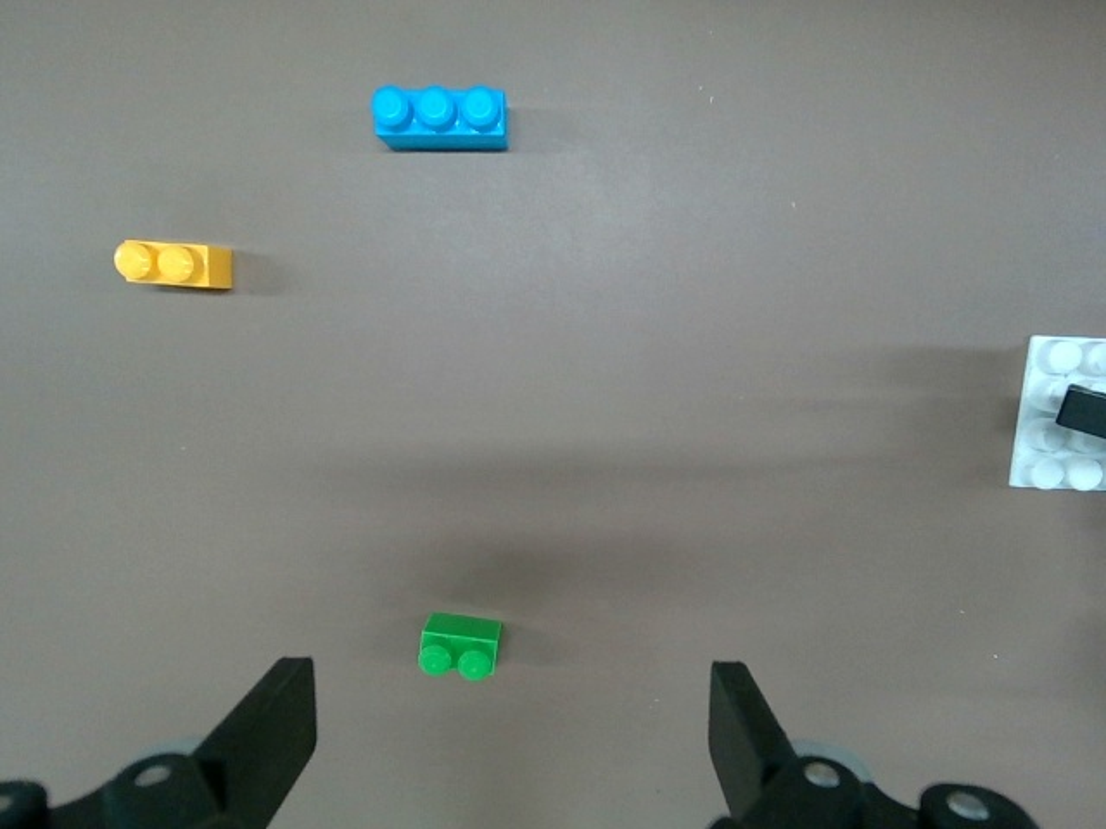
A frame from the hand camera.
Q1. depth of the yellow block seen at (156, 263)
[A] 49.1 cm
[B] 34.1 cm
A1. A

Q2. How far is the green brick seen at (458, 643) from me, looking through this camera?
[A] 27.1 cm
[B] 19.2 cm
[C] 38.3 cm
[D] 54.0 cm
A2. D

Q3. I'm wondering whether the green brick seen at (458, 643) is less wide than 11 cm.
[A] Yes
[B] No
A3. A

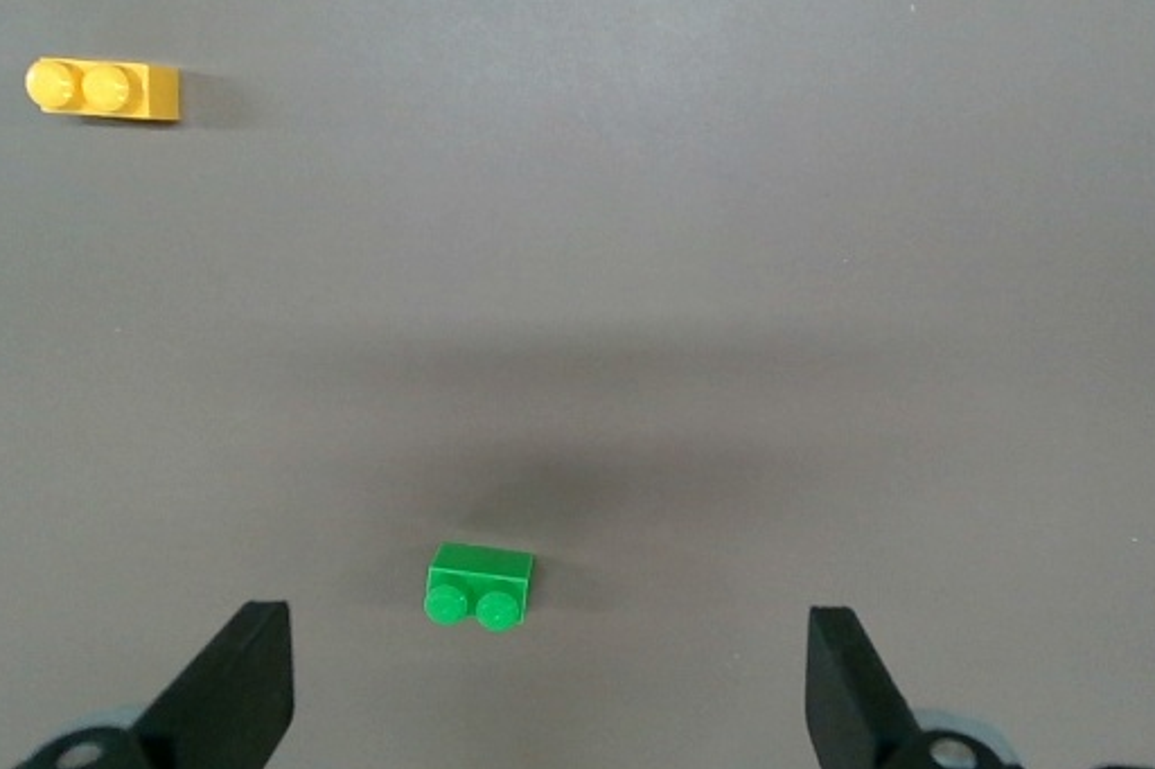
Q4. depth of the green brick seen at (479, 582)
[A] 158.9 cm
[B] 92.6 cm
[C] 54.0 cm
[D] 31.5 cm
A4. C

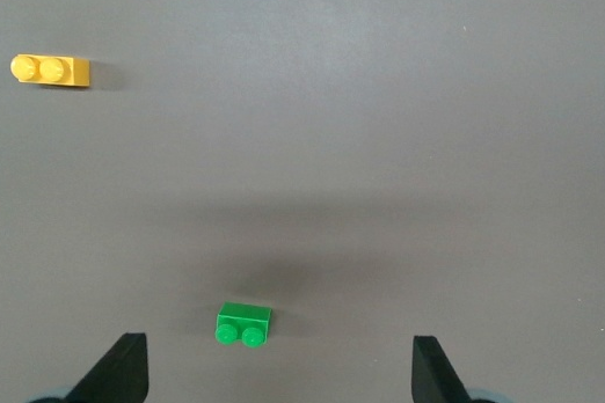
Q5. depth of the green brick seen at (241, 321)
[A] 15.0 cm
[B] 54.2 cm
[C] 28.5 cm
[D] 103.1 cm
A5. B

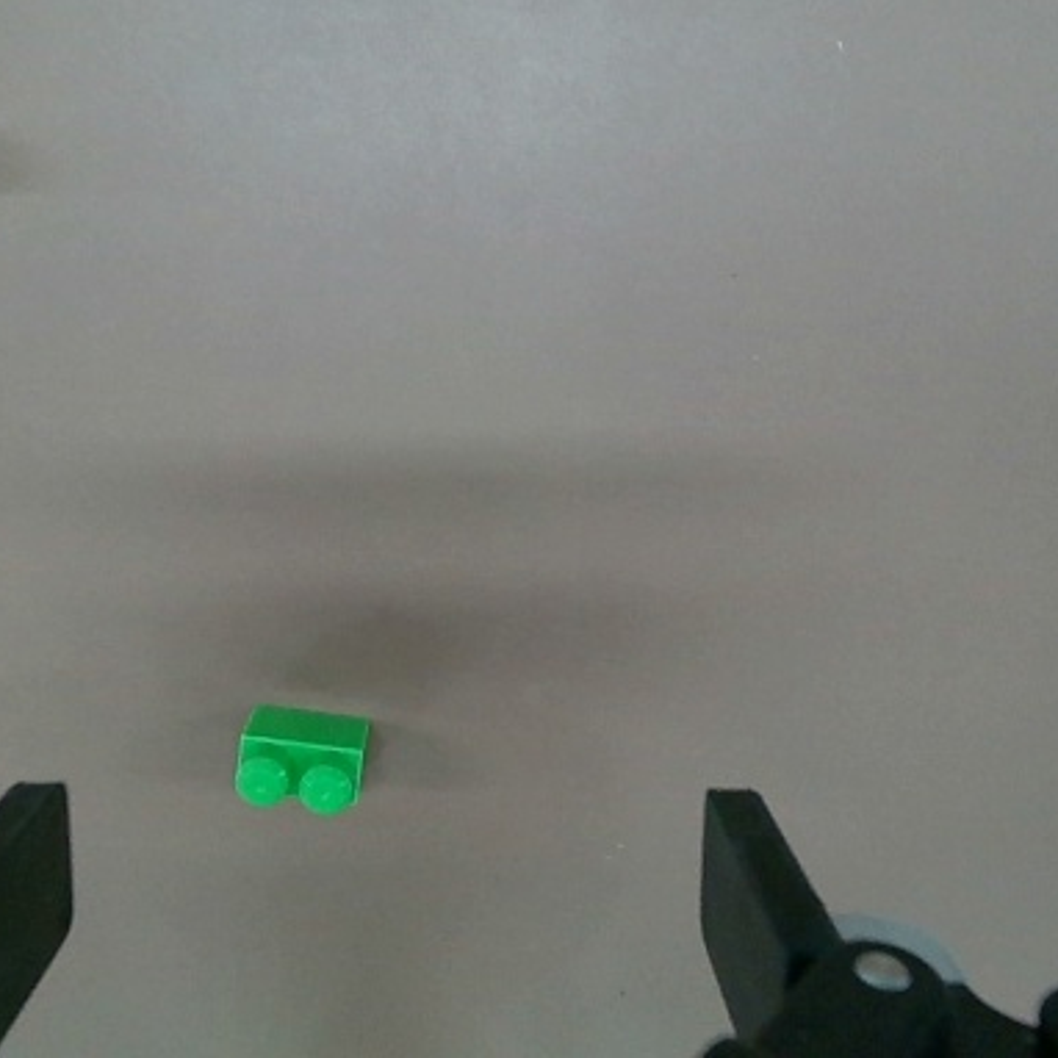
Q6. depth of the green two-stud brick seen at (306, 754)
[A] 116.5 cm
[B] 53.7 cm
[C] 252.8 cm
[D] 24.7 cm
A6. B

